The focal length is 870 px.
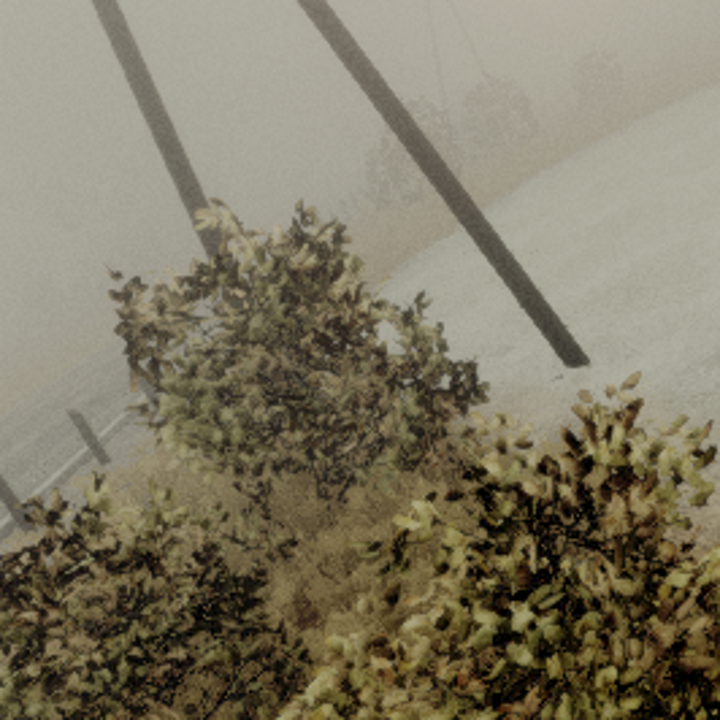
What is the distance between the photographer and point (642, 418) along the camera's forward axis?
8.28 m

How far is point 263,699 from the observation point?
5460mm

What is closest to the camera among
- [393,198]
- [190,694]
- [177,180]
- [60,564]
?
[60,564]

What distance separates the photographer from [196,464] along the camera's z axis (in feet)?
23.6

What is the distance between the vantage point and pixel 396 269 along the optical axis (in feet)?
77.2

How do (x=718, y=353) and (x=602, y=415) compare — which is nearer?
(x=602, y=415)

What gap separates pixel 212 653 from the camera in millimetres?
5002

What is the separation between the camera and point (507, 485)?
306 cm

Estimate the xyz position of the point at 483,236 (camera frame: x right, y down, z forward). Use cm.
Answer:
(145, -135, 1010)

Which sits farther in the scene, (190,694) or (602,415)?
(190,694)

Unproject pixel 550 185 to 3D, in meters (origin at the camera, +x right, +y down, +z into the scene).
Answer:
(5.90, -5.15, 26.81)

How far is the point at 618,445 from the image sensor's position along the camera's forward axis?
8.30 feet

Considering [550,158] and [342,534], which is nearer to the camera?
[342,534]

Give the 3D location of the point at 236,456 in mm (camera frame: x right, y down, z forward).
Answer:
(-977, 827, 7235)

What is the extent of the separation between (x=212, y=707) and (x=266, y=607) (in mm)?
2309

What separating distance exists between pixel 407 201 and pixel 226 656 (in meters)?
28.9

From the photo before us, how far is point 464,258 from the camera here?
2124 cm

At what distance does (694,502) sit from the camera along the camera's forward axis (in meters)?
2.72

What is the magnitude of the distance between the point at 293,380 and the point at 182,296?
1.19 metres

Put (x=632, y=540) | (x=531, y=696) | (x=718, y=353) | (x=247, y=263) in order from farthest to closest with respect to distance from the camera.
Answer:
(x=718, y=353) > (x=247, y=263) > (x=531, y=696) > (x=632, y=540)
